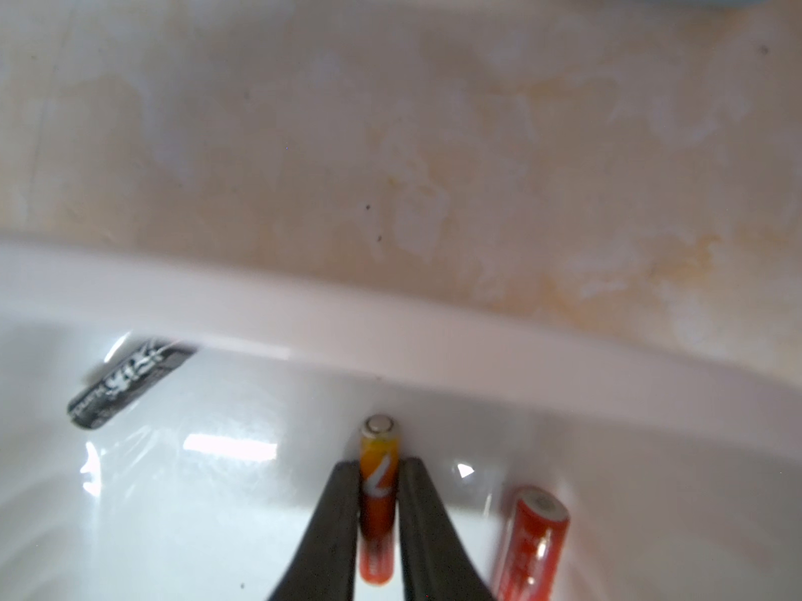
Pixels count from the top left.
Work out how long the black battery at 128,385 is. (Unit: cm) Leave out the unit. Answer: 3.2
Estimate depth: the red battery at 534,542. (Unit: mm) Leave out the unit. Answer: 87
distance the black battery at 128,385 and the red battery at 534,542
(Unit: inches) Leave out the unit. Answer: 4.4
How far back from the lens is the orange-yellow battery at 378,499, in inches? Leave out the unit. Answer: 3.3
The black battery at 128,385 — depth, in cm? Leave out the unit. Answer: 8.5
